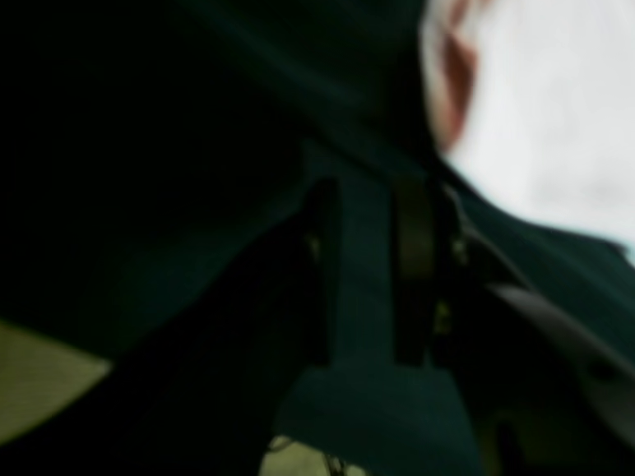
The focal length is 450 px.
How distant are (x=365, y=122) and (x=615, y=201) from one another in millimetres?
99

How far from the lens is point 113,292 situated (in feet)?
0.468

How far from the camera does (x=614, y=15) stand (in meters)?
0.137

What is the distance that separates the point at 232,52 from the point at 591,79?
4.68 inches

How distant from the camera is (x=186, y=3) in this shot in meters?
0.125

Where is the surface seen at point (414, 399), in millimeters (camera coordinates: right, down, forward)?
(37, 61, 166)

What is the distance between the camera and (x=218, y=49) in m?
0.129

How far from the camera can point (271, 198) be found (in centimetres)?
14.2

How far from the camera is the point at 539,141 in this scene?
0.145 m

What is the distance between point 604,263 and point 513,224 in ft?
0.152

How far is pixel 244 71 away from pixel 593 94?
0.384 ft

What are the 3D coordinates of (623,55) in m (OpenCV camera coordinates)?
(0.106, -0.064, 0.141)

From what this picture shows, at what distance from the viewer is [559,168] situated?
0.485 ft

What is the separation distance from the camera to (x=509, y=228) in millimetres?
157

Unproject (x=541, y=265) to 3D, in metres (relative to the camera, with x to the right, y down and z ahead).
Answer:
(0.086, 0.011, 0.162)

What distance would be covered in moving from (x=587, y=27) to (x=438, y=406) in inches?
5.73

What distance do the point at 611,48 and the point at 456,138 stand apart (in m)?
0.064

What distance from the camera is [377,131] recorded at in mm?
142
